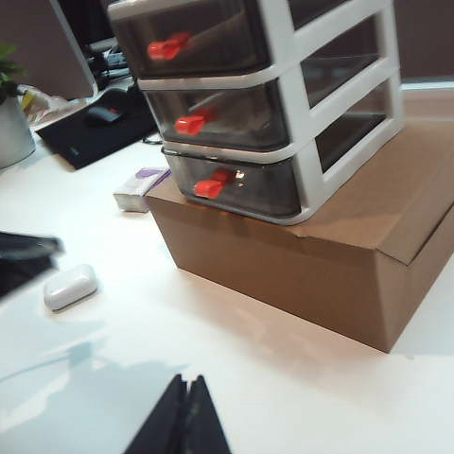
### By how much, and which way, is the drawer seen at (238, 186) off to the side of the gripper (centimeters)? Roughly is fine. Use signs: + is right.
+1

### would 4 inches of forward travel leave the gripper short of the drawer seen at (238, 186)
yes

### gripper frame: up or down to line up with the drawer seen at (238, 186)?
down

